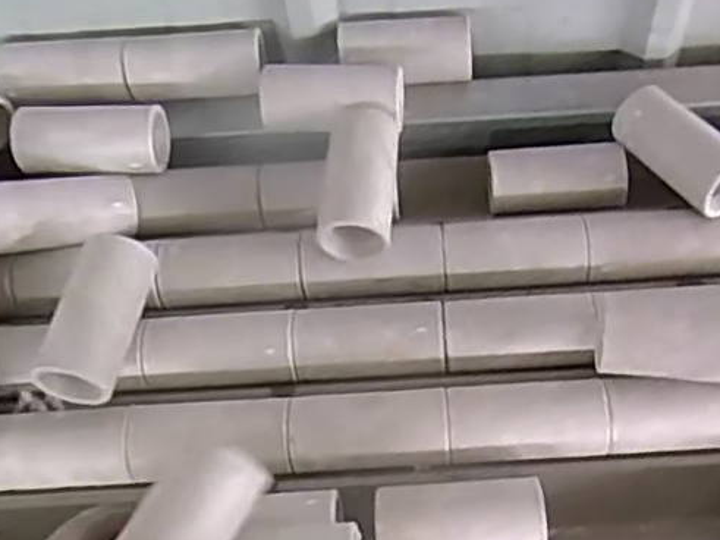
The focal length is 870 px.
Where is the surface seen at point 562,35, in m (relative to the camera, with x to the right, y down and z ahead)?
(0.131, -0.151, 0.555)

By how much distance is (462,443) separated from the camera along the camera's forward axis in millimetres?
443

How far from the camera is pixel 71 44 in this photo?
0.55m

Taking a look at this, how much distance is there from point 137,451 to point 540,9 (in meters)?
0.36

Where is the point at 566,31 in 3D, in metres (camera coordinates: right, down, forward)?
(0.133, -0.153, 0.552)

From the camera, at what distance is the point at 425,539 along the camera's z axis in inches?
16.53

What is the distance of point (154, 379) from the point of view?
47.8cm

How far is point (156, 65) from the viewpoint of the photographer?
1.777 feet

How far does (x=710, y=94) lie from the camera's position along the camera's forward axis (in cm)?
53.2

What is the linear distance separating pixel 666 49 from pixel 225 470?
1.252 feet

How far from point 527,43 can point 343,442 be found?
287 millimetres

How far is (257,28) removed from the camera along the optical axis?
0.55 m

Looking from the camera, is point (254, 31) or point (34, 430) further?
point (254, 31)

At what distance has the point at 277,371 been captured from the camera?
1.588ft

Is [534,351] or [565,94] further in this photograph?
[565,94]

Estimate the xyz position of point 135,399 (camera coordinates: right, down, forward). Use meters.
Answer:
(-0.117, 0.068, 0.467)

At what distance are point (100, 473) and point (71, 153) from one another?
0.19 m

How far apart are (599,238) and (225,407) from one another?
22.7cm

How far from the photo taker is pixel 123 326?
0.47 meters

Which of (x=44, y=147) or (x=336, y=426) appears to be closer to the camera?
(x=336, y=426)

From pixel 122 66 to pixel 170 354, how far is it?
7.19 inches
